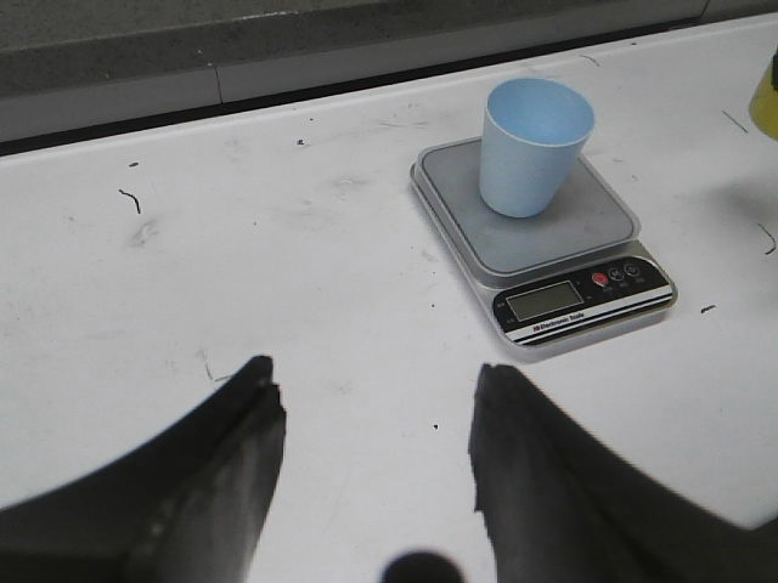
The width of the cup seen at (539,122) is 6.7cm.
The image puts the cup seen at (539,122) at a depth of 44.5cm.
The maximum extent of the cup seen at (539,122) is roughly 10.2cm.
